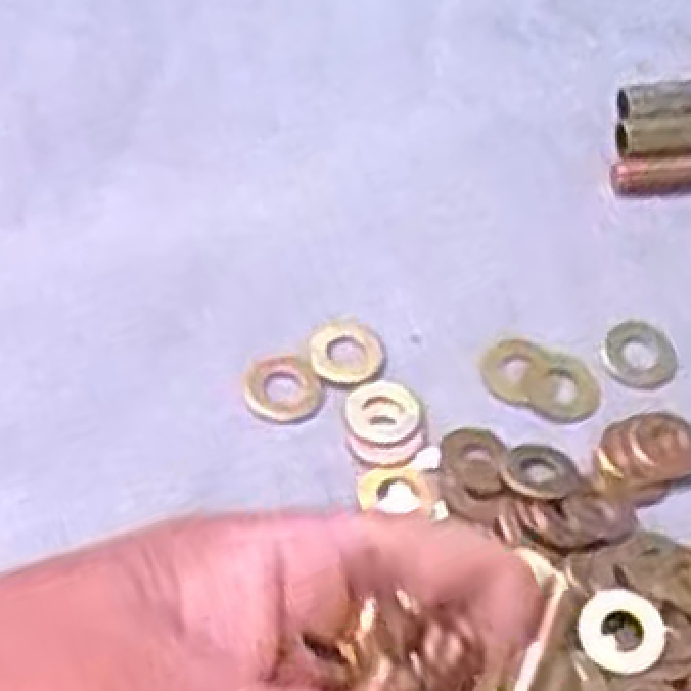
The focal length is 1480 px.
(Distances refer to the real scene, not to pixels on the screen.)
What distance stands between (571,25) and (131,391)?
164 millimetres

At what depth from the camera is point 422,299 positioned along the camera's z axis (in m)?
0.34

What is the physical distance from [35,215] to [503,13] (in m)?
0.14

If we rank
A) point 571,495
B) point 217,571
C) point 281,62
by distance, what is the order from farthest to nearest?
point 281,62 > point 571,495 > point 217,571

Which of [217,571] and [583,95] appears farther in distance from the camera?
[583,95]

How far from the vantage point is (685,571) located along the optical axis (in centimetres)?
29.8

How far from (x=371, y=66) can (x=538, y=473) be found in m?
0.12

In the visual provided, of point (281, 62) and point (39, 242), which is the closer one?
point (39, 242)

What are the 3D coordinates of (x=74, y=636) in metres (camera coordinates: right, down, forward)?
(-0.036, 0.039, 0.196)

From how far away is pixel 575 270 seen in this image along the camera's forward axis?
34.7cm

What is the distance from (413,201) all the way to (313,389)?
0.06 m

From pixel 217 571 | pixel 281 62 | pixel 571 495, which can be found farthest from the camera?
pixel 281 62

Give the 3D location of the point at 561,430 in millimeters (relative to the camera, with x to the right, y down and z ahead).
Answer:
(46, 18, 318)

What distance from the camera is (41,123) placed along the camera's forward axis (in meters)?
0.35

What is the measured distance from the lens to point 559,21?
394mm

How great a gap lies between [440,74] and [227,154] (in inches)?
2.43

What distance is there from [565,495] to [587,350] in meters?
0.04

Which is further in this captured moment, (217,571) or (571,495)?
(571,495)

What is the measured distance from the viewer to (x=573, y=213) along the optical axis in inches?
14.00

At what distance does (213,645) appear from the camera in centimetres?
20.2

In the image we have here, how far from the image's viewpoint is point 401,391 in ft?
1.05

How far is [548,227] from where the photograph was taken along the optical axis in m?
0.35

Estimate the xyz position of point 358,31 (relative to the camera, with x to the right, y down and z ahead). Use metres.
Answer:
(0.003, -0.081, 0.384)
